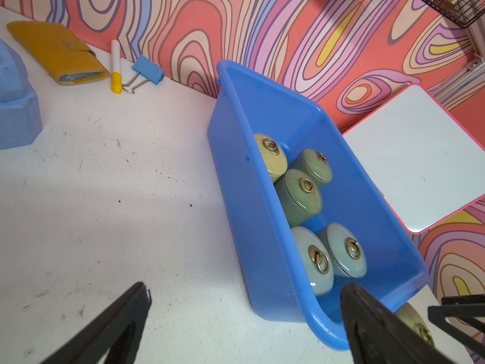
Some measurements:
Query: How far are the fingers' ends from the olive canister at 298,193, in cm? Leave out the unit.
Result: 23.0
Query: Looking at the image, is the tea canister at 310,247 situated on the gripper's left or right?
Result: right
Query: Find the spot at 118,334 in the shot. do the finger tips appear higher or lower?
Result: higher
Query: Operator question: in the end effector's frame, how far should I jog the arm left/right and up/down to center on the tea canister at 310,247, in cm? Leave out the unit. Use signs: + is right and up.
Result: 8.1, -9.4
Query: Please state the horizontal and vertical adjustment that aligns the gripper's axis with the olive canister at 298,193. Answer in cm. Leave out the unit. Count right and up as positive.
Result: 8.3, -7.0
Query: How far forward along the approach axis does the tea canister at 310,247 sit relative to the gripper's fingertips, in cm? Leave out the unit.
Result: 12.4
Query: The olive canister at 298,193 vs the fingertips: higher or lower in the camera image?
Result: higher
